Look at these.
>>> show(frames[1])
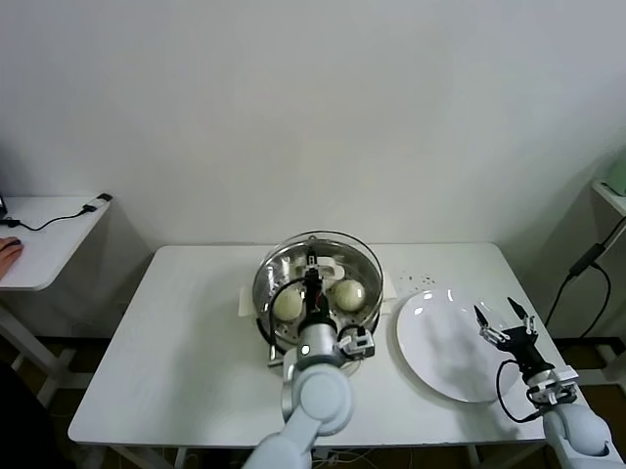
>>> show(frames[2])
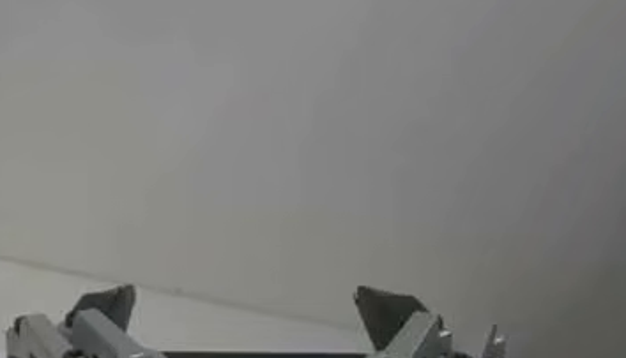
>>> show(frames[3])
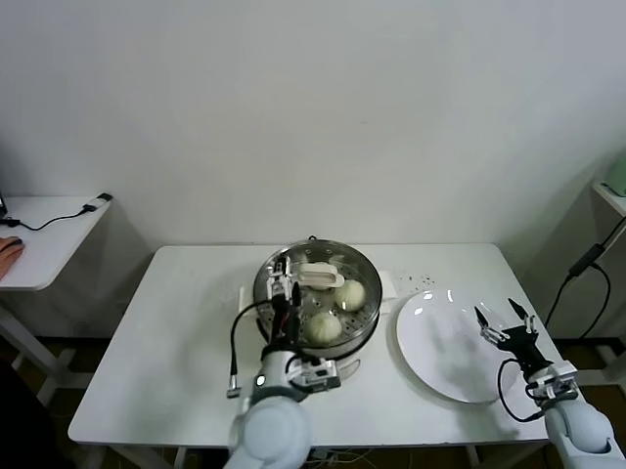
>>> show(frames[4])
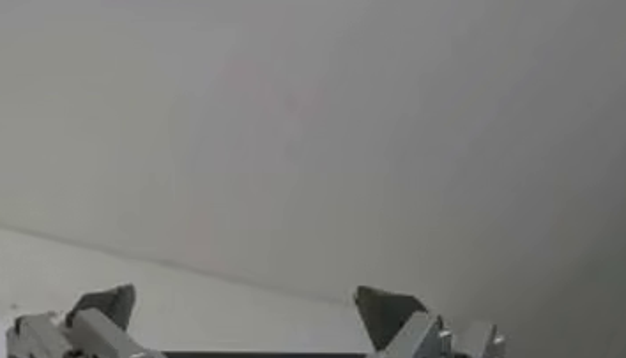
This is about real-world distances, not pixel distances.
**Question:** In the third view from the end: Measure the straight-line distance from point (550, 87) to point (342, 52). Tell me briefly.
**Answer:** Roughly 189 millimetres in a straight line.

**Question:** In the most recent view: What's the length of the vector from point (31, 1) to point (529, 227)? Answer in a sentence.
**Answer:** They're about 524 millimetres apart.

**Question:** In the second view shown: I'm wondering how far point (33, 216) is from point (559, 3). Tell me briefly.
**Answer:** Estimated: 543 millimetres.

